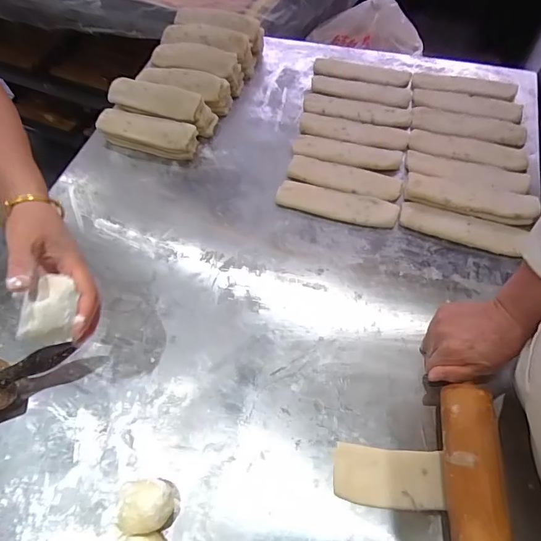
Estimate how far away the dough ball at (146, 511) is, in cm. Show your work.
Opposite edges: (118, 507), (175, 507)
True size ≈ 6.1 cm
Size in pixels = 175 - 118 = 57 px
Focal length ≈ 380 px
Distance = focal length · true size / size in pixels = 380 · 6.1 / 57 = 40.7 cm
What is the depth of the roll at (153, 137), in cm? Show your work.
Opposite edges: (95, 123), (197, 145)
True size ≈ 19.2 cm
Size in pixels = √((197 - 95)² + (145 - 123)²) = 104 px
Distance = focal length · true size / size in pixels = 380 · 19.2 / 104 = 70.2 cm
